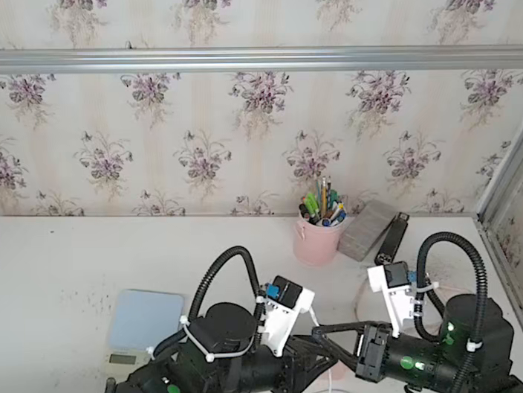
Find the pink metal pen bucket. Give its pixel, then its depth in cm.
(316, 245), 111.0 cm
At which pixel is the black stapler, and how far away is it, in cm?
(396, 229), 118.8 cm
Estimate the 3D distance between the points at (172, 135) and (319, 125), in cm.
30.0
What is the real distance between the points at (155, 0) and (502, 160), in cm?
78.9
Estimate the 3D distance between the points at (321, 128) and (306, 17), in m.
0.229
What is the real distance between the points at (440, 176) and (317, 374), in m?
0.700
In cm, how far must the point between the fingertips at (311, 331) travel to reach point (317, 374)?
5.6
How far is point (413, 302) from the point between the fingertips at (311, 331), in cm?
13.3
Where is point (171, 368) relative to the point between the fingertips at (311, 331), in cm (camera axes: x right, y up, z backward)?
-17.8, -3.4, 8.4
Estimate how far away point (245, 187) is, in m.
1.209
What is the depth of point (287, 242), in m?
1.176
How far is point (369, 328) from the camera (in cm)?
65.7
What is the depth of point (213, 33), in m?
0.962
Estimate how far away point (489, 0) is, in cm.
91.9
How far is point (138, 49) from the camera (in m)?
0.973
